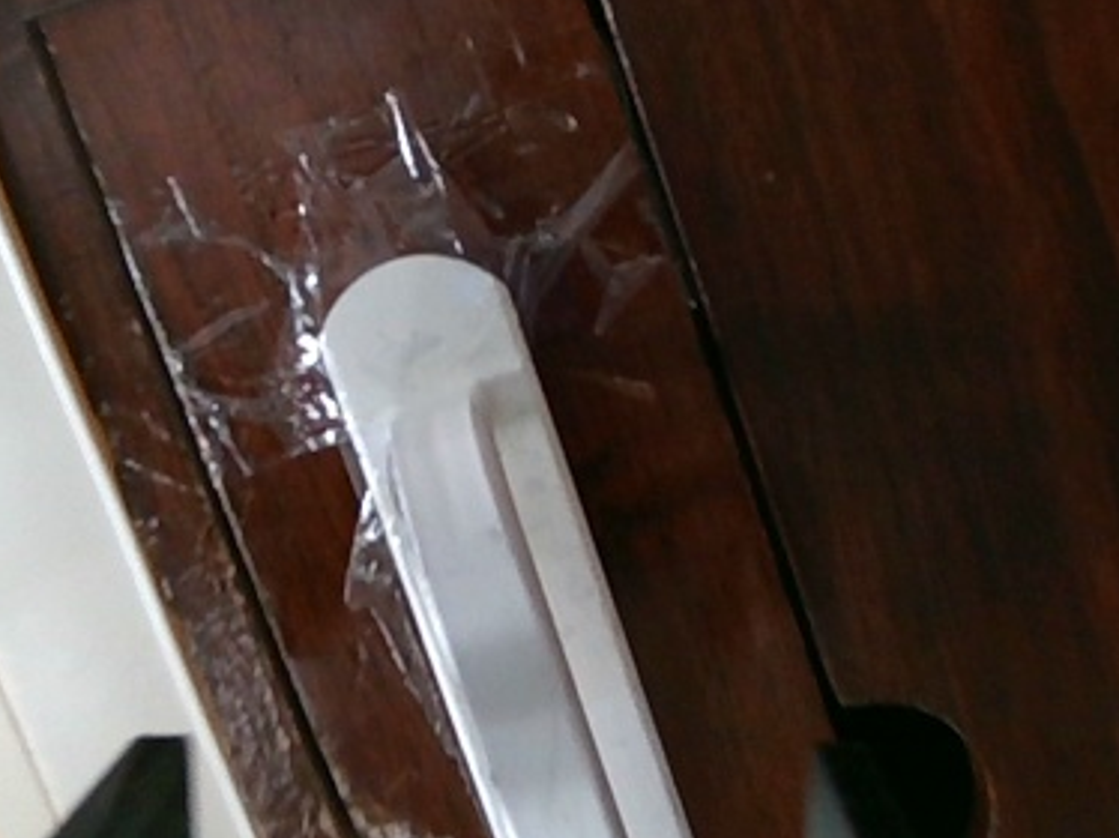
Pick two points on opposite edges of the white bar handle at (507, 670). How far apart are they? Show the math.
Actual size ≈ 2.7 cm
Endpoints: (442, 693), (623, 632)
Apparent size = √((623 − 442)² + (693 − 632)²) = 191 px
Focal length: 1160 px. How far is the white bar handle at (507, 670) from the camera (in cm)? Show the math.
Depth = focal length × actual size / apparent size = 1160 × 2.7 / 191 = 16.4 cm
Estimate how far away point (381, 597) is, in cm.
18.6
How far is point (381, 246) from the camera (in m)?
0.180
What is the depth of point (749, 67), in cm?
18.3
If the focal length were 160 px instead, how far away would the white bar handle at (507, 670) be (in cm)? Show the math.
Depth = focal length × actual size / apparent size = 160 × 2.7 / 191 = 2.3 cm
